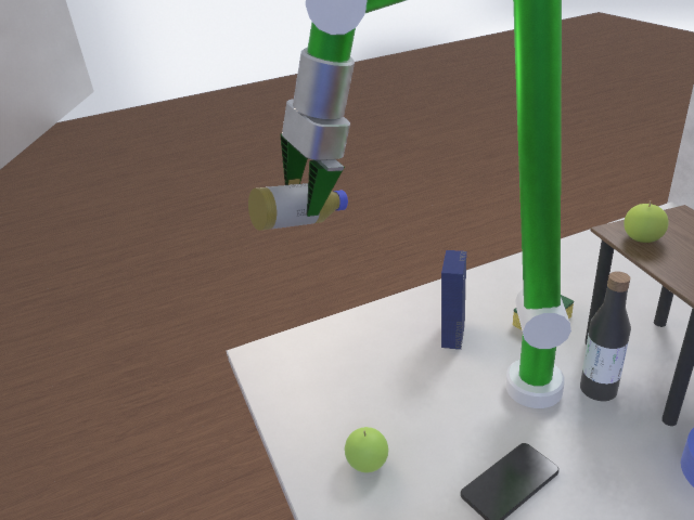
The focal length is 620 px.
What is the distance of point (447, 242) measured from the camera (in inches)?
109.42

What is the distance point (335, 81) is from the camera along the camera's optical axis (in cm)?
77.0

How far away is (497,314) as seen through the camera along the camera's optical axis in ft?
4.066

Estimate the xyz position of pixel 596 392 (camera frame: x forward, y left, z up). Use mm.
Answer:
(1020, -413, -220)

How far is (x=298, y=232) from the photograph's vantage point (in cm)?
296.6

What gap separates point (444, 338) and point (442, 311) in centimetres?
6.4

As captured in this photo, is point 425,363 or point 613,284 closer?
point 613,284

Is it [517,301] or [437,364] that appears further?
[437,364]

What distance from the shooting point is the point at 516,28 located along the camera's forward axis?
735 millimetres

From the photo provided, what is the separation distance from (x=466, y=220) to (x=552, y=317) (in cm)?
203.7

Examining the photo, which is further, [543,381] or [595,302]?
[595,302]

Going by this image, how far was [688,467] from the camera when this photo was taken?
0.882m

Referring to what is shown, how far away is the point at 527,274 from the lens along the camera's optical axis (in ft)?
3.003

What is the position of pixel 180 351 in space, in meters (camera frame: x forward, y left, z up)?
(2.290, 0.618, -0.340)

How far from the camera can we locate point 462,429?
3.282 feet

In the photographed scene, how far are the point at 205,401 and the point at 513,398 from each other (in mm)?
1294

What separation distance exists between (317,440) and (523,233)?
465 millimetres

